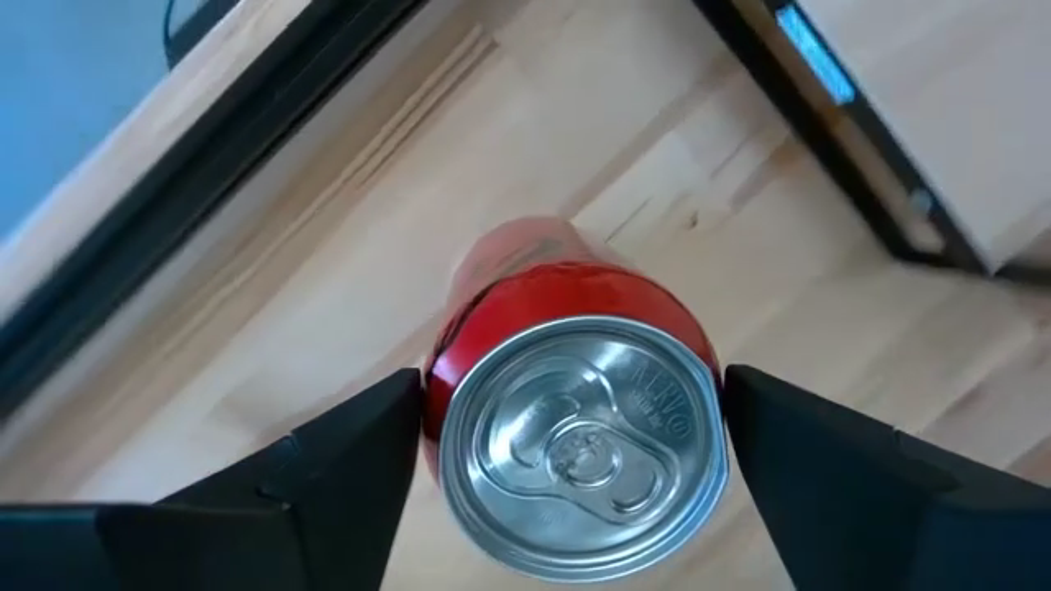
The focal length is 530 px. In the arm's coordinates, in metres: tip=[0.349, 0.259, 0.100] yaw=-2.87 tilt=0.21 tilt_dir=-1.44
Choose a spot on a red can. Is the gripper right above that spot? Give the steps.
Red can: at (573, 429)
Going straight down, the gripper lands at: (578, 393)
Offset right in the picture ~ -0.002 m
Offset up in the picture ~ -0.004 m
Picture right, in the arm's axes = (cos(yaw), sin(yaw)) = (cos(-2.87), sin(-2.87)) = (-0.963, -0.268)
Picture up, in the arm's axes = (-sin(yaw), cos(yaw)) = (0.268, -0.963)
Move = offset right * picture right + offset up * picture up = -0.002 * (-0.963, -0.268) + (-0.004) * (0.268, -0.963) = (0.001, 0.004) m
Goal = tip + move = (0.349, 0.259) + (0.001, 0.004) = (0.350, 0.263) m
Distance to move = sqrt(0.001**2 + 0.004**2) = 0.004 m
Lined up (within 0.02 m)? 0.004 < 0.02, so yes
